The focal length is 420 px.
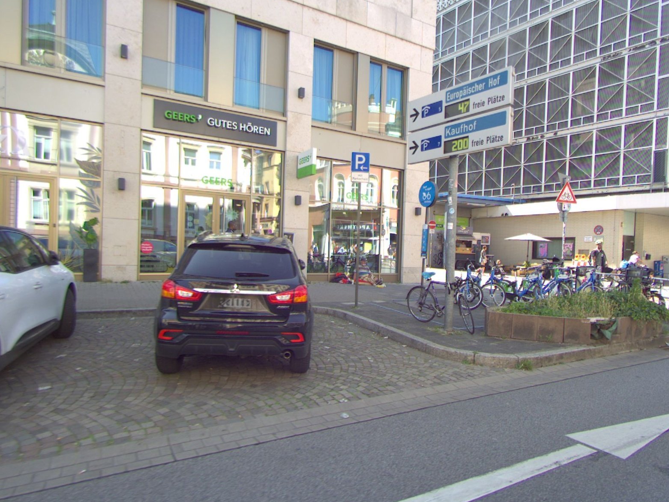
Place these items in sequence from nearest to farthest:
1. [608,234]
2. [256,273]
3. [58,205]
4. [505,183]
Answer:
[256,273]
[58,205]
[608,234]
[505,183]

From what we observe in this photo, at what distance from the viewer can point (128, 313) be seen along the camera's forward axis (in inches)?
312

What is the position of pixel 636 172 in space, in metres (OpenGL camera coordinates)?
(18.82, 4.69, -25.87)

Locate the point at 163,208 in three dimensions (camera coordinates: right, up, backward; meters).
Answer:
(-13.64, 3.28, -34.21)

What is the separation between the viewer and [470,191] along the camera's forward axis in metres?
35.2

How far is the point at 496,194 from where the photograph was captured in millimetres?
30698

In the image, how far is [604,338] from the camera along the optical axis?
22.7 ft

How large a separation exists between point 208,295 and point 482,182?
33.4 meters

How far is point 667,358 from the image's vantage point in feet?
20.8

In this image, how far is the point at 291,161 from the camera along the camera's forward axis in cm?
1358

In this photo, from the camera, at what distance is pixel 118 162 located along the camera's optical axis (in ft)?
36.8

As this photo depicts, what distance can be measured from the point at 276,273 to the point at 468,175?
110ft

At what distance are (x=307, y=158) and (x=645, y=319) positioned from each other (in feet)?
30.2

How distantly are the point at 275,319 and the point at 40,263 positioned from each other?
10.5 ft

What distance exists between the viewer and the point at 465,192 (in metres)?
29.8

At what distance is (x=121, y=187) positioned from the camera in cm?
1125

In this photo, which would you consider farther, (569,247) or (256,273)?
(569,247)

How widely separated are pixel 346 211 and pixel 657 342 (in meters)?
37.0

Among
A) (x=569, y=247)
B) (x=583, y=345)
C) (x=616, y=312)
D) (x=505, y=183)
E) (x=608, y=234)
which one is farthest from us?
(x=505, y=183)

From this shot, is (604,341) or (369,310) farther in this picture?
(369,310)

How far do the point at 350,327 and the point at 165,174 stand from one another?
100ft

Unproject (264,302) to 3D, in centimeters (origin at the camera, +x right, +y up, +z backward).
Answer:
(-76, -54, -460)

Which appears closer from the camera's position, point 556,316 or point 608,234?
point 556,316
